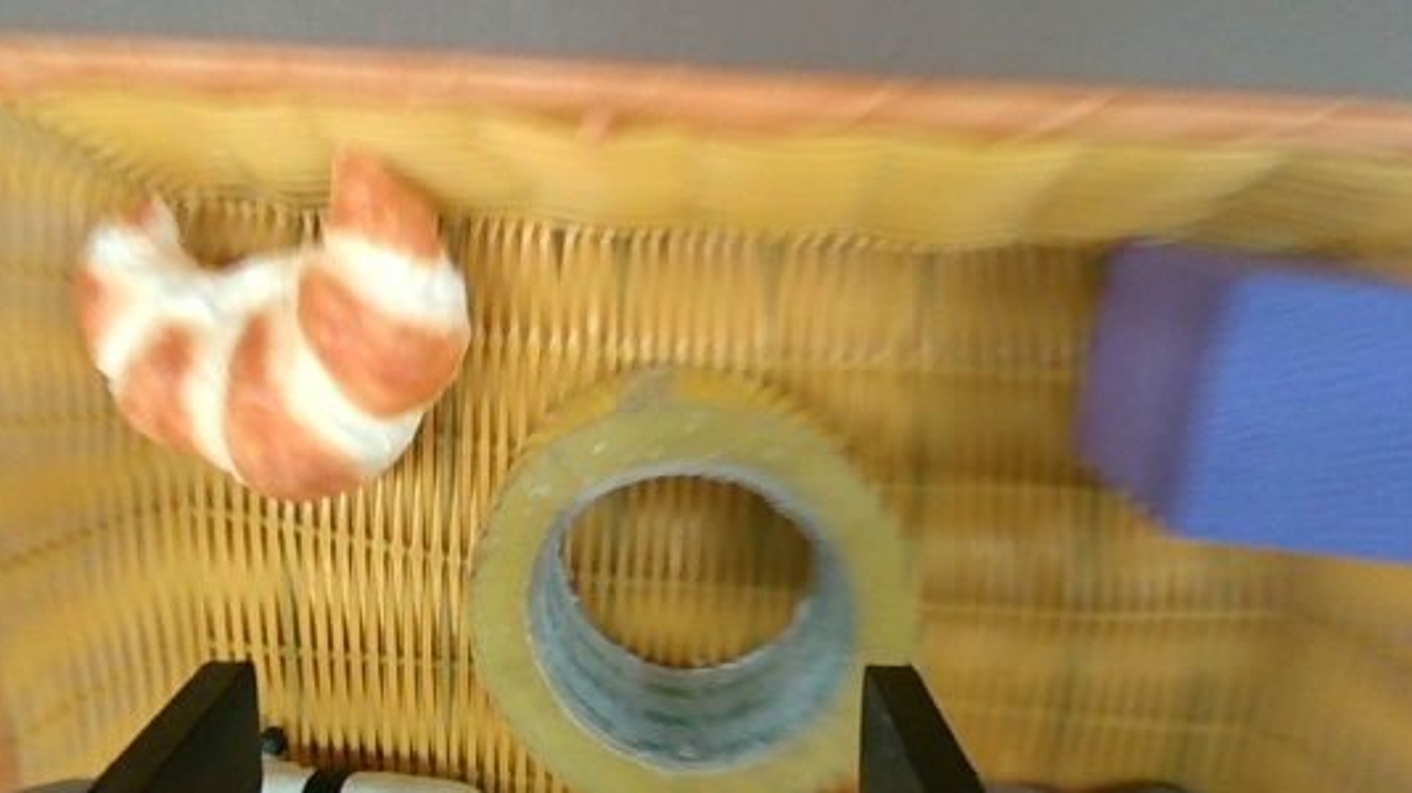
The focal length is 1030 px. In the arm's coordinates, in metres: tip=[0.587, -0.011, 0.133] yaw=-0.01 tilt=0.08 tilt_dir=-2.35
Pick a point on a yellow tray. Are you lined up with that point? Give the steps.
Yellow tray: pixel (876, 249)
Going straight down, the gripper lands at: (615, 485)
Error right in the picture ≈ 0.073 m
Error up in the picture ≈ 0.068 m
Picture right, in the arm's axes = (cos(yaw), sin(yaw)) = (cos(-0.01), sin(-0.01)) = (1.000, -0.010)
Picture up, in the arm's axes = (-sin(yaw), cos(yaw)) = (0.010, 1.000)
Move = error right × picture right + error up × picture up = 0.073 × (1.000, -0.010) + 0.068 × (0.010, 1.000) = (0.074, 0.067) m
Goal = tip + move = (0.587, -0.011) + (0.074, 0.067) = (0.661, 0.056) m
Distance to move = √(0.074² + 0.067²) = 0.100 m
Lined up (within 0.02 m)? 0.100 ≥ 0.02, so no
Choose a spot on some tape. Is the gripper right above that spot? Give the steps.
Tape: pixel (736, 738)
Going straight down, the gripper lands at: (615, 485)
Error right in the picture ≈ 0.034 m
Error up in the picture ≈ -0.063 m
Picture right, in the arm's axes = (cos(yaw), sin(yaw)) = (cos(-0.01), sin(-0.01)) = (1.000, -0.010)
Picture up, in the arm's axes = (-sin(yaw), cos(yaw)) = (0.010, 1.000)
Move = error right × picture right + error up × picture up = 0.034 × (1.000, -0.010) + (-0.063) × (0.010, 1.000) = (0.033, -0.063) m
Goal = tip + move = (0.587, -0.011) + (0.033, -0.063) = (0.620, -0.074) m
Distance to move = √(0.033² + (-0.063)²) = 0.071 m
Lined up (within 0.02 m)? 0.071 ≥ 0.02, so no
